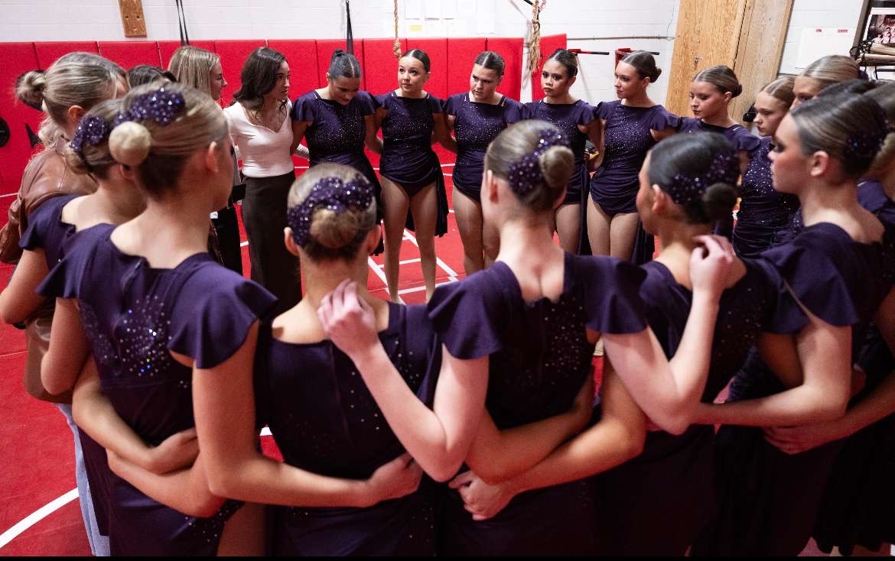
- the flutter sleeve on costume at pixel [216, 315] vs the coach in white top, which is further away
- the coach in white top
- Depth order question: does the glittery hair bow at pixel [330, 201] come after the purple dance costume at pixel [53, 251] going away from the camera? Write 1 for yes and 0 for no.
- 0
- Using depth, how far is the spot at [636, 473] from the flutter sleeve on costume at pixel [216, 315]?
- 0.90 metres
